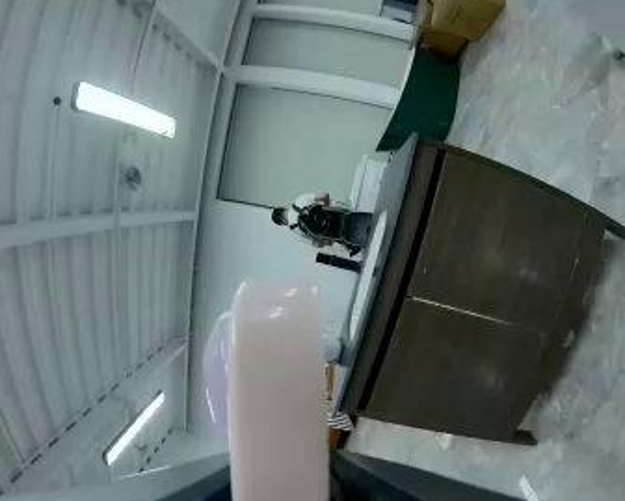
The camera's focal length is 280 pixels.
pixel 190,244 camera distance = 147 inches
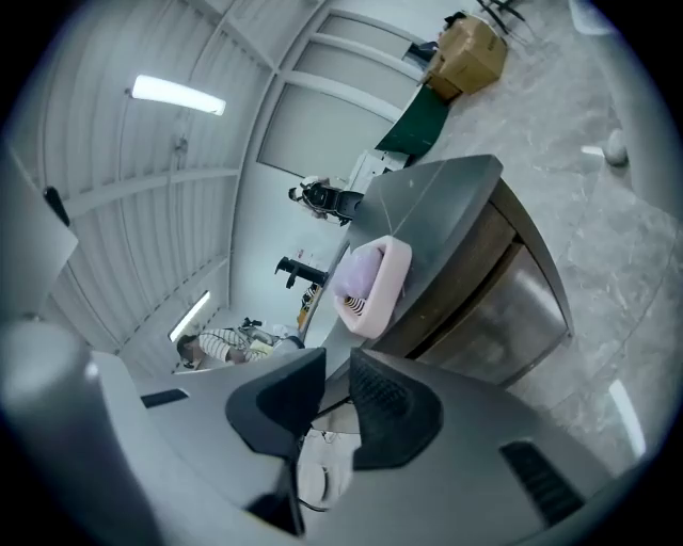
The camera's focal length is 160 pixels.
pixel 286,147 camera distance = 95 inches
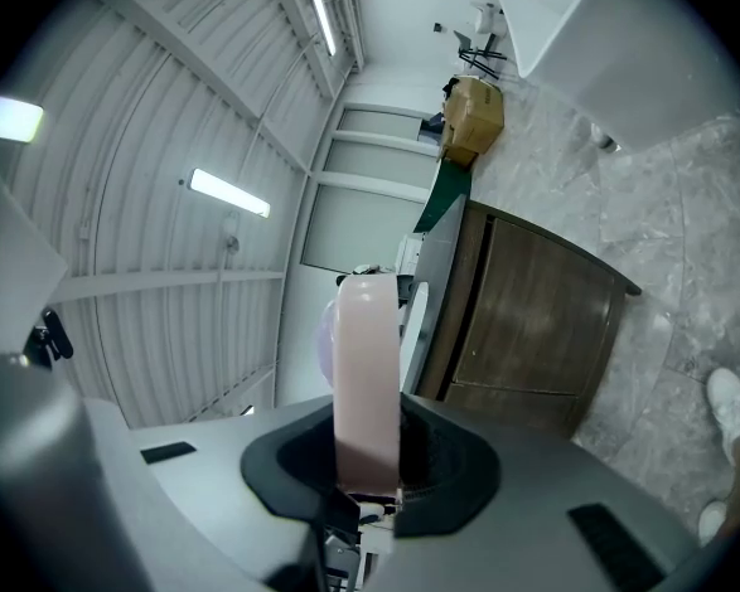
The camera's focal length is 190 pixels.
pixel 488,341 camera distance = 15 inches
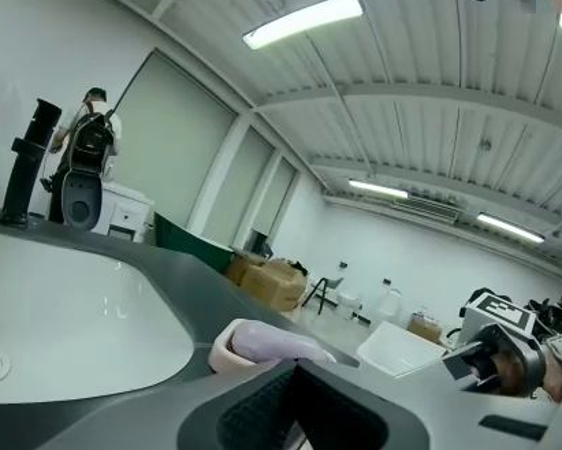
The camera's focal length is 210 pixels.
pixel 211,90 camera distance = 115 inches
